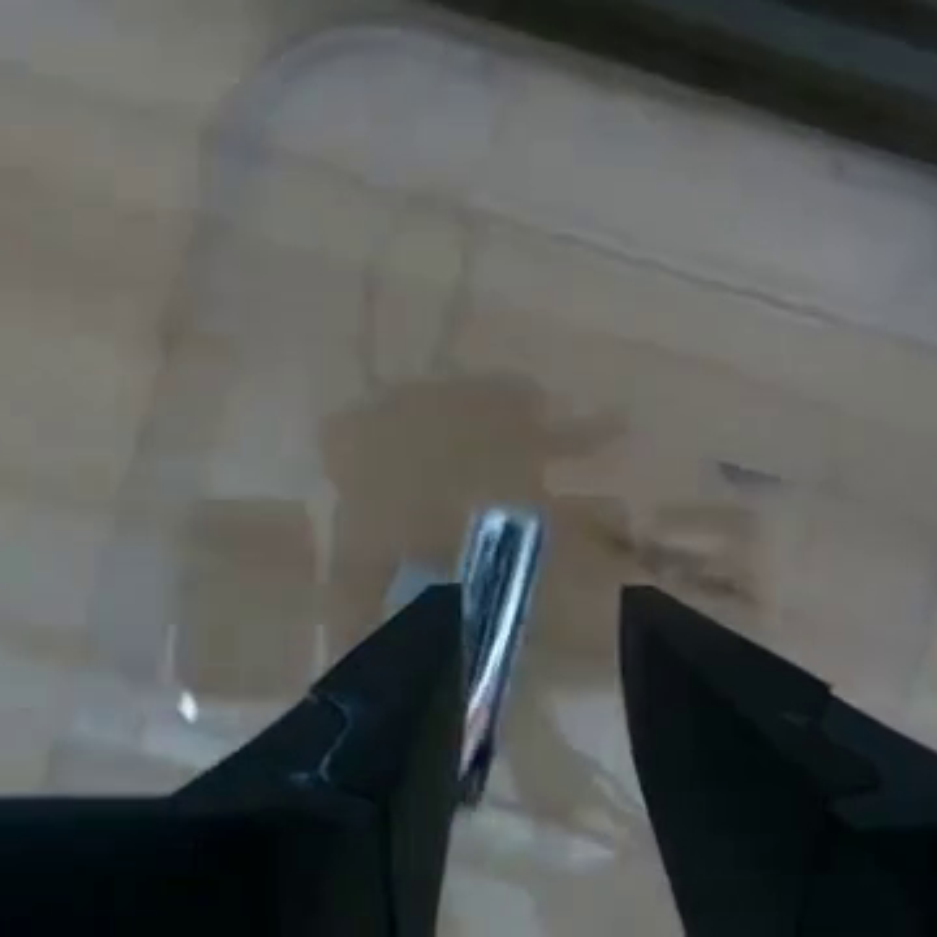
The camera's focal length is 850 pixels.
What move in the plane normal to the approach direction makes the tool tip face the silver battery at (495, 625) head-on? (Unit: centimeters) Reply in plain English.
For a straight-on approach to the silver battery at (495, 625), shift the end effector 0.4 cm to the left and 2.0 cm down.
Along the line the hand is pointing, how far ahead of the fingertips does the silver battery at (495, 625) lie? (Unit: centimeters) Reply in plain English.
Measured along the approach axis, the fingertips are short of the silver battery at (495, 625) by 3.2 cm.
